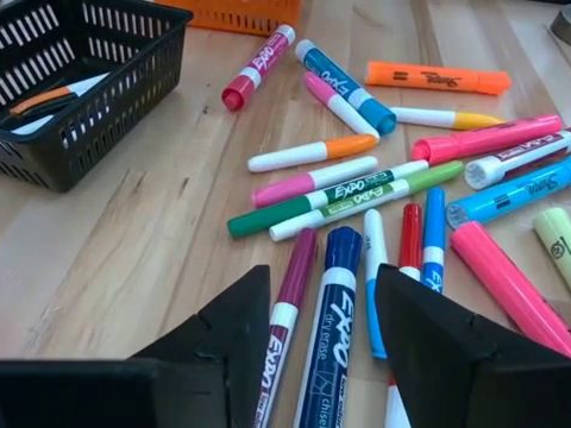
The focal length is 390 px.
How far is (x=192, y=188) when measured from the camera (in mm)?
231

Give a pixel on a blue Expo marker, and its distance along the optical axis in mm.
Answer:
(338, 296), 171 mm

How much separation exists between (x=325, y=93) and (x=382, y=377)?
20.6 cm

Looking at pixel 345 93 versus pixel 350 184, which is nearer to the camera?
pixel 350 184

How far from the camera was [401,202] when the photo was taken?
0.232 m

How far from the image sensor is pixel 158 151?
24.9 centimetres

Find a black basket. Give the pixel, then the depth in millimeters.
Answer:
(38, 107), 250 millimeters

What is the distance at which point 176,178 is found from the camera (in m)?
0.235

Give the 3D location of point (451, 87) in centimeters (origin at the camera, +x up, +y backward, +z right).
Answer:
(10.5, -31.6, 13.7)

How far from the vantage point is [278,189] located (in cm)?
22.2

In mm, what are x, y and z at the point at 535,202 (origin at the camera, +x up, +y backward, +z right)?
(7, -240, 159)

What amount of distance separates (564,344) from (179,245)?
0.186 metres

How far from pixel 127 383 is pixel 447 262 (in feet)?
0.654

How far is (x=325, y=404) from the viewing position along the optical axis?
14.1 centimetres

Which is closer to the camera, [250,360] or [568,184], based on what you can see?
[250,360]

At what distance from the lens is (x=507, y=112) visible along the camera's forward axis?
12.08 inches

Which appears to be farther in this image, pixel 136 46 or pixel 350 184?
pixel 136 46

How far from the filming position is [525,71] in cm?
35.4

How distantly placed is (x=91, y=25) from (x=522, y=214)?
331mm
